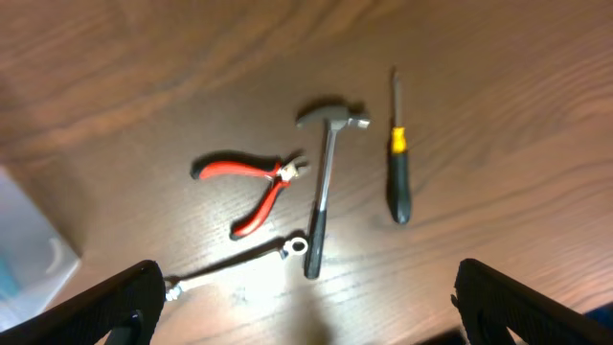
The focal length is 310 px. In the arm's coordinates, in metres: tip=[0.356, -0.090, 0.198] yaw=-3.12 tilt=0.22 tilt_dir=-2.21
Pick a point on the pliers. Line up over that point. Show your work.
Pliers: at (280, 172)
Going straight down, the gripper lands at: (275, 152)
Offset right in the image ≈ 0.004 m
Offset up in the image ≈ -0.018 m
Image right, in the arm's axes = (cos(yaw), sin(yaw)) = (cos(-3.12), sin(-3.12)) = (-1.000, -0.022)
Image up, in the arm's axes = (-sin(yaw), cos(yaw)) = (0.022, -1.000)
Move = offset right × image right + offset up × image up = 0.004 × (-1.000, -0.022) + (-0.018) × (0.022, -1.000) = (-0.004, 0.018) m
New position = tip + move = (0.356, -0.090) + (-0.004, 0.018) = (0.352, -0.072) m
Length of the move = √((-0.004)² + 0.018²) = 0.018 m
Already lined up (within 0.02 m)? 0.018 < 0.02, so yes
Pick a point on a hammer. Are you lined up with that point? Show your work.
Hammer: at (337, 115)
Going straight down, the gripper lands at: (275, 152)
Offset right in the image ≈ 0.055 m
Offset up in the image ≈ 0.036 m
Image right, in the arm's axes = (cos(yaw), sin(yaw)) = (cos(-3.12), sin(-3.12)) = (-1.000, -0.022)
Image up, in the arm's axes = (-sin(yaw), cos(yaw)) = (0.022, -1.000)
Move = offset right × image right + offset up × image up = 0.055 × (-1.000, -0.022) + 0.036 × (0.022, -1.000) = (-0.054, -0.037) m
New position = tip + move = (0.356, -0.090) + (-0.054, -0.037) = (0.302, -0.127) m
Length of the move = √((-0.054)² + (-0.037)²) = 0.065 m
Lined up (within 0.02 m)? 0.065 ≥ 0.02, so no
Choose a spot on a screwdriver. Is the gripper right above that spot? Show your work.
Screwdriver: at (398, 195)
Going straight down, the gripper lands at: (275, 152)
Offset right in the image ≈ 0.119 m
Offset up in the image ≈ -0.042 m
Image right, in the arm's axes = (cos(yaw), sin(yaw)) = (cos(-3.12), sin(-3.12)) = (-1.000, -0.022)
Image up, in the arm's axes = (-sin(yaw), cos(yaw)) = (0.022, -1.000)
Move = offset right × image right + offset up × image up = 0.119 × (-1.000, -0.022) + (-0.042) × (0.022, -1.000) = (-0.120, 0.039) m
New position = tip + move = (0.356, -0.090) + (-0.120, 0.039) = (0.236, -0.051) m
Length of the move = √((-0.120)² + 0.039²) = 0.126 m
Lined up (within 0.02 m)? 0.126 ≥ 0.02, so no
